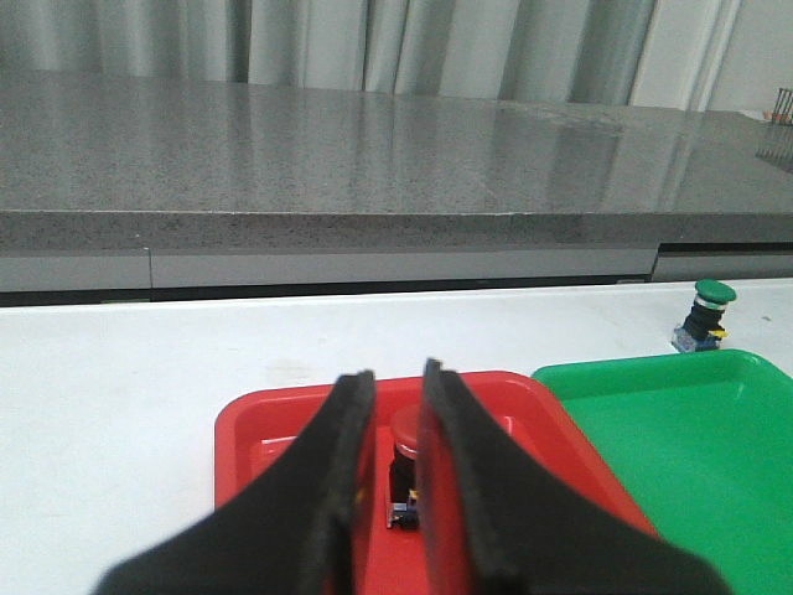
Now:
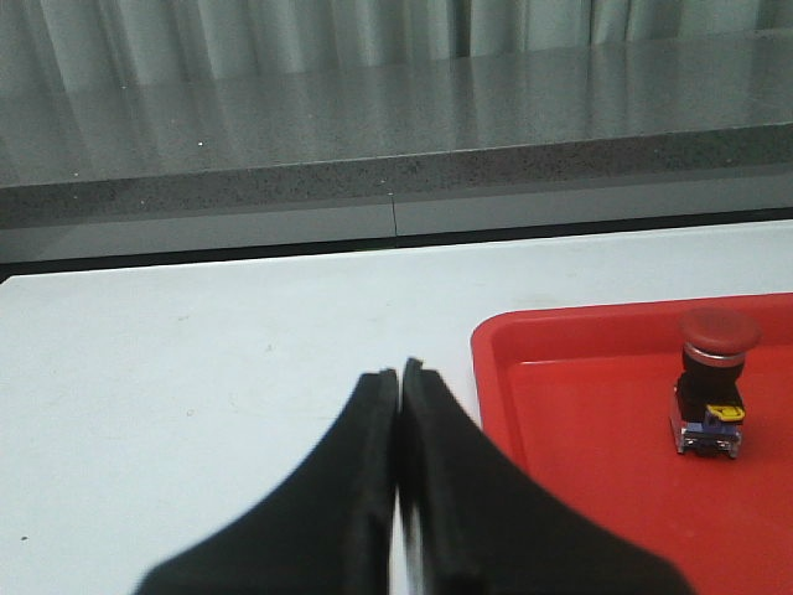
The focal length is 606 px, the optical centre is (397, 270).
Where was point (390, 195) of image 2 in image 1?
[146, 249]
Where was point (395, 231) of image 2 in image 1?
[151, 283]
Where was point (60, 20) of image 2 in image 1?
out of view
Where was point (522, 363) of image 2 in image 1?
[264, 442]
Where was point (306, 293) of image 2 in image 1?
[40, 356]
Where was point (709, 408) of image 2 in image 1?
[410, 492]
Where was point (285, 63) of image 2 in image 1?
[36, 58]
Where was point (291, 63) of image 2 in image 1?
[43, 56]
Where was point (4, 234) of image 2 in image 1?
out of view
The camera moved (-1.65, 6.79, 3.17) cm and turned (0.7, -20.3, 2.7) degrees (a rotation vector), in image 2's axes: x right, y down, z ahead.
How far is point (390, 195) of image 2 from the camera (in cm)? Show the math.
Match in image 1: (146, 249)
Lens distortion: small
Without the rotation = (146, 249) rotated by (-0.7, 20.3, -2.7) degrees = (373, 264)
Disparity in y = 264 − 195 = 69 px
Pixels from centre = 264 − 270 = -6 px
Depth = (focal length × move down − pixels from centre × move ahead) ÷ disparity = (606 × 6.79 − (-6) × 3.17) ÷ 69 = (4114.74 − (-19.02)) ÷ 69 = 4133.76 ÷ 69 = 59.9 cm
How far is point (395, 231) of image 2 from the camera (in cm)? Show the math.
Match in image 1: (151, 283)
Lens distortion: small
Without the rotation = (151, 283) rotated by (-0.7, 20.3, -2.7) degrees = (379, 295)
Disparity in y = 295 − 231 = 64 px
Pixels from centre = 295 − 270 = 25 px
Depth = (focal length × move down − pixels from centre × move ahead) ÷ disparity = (606 × 6.79 − 25 × 3.17) ÷ 64 = (4114.74 − 79.25) ÷ 64 = 4035.49 ÷ 64 = 63.1 cm
